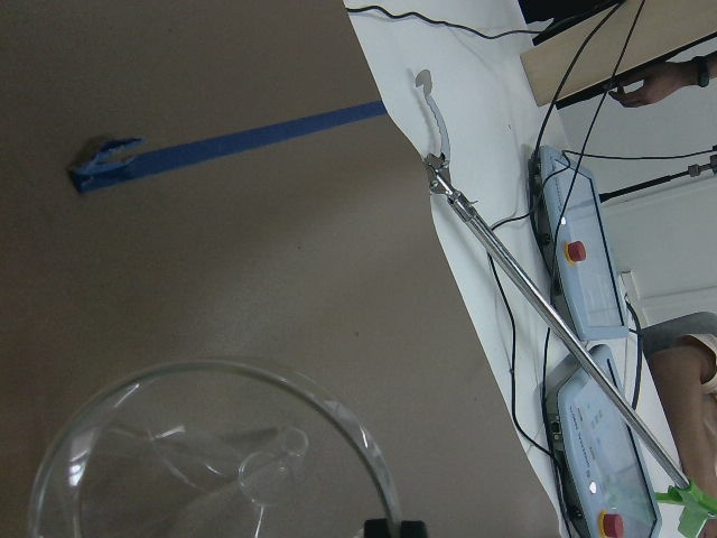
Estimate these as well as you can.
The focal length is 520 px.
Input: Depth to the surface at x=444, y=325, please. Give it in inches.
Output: ~13.7 in
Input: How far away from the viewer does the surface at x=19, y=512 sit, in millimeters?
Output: ~163 mm
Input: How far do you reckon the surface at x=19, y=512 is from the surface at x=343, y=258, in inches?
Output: ~7.2 in
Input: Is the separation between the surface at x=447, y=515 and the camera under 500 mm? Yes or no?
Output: Yes
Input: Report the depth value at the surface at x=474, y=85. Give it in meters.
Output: ~0.700 m
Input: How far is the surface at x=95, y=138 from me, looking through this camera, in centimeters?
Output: ~20.7 cm
